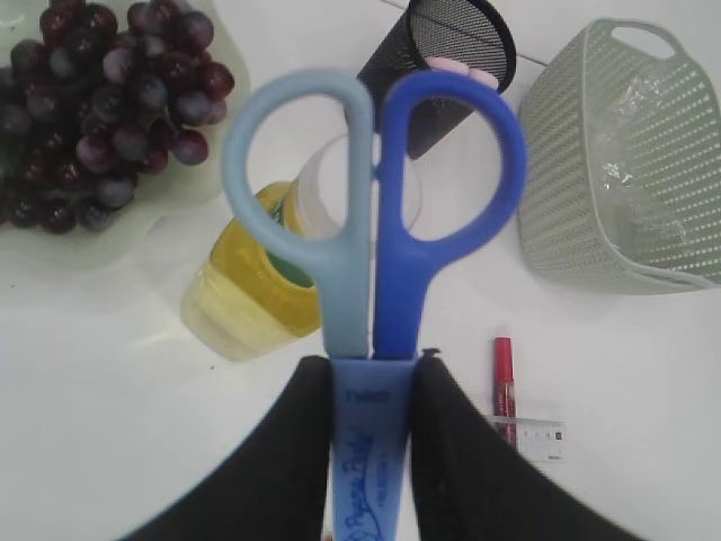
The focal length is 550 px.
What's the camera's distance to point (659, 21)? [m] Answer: 0.619 m.
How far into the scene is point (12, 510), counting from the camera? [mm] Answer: 276 mm.
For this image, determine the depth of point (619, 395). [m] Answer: 0.451 m.
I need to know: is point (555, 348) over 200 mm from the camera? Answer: Yes.
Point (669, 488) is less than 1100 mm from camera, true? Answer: Yes.
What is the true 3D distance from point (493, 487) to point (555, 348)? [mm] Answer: 393 mm.
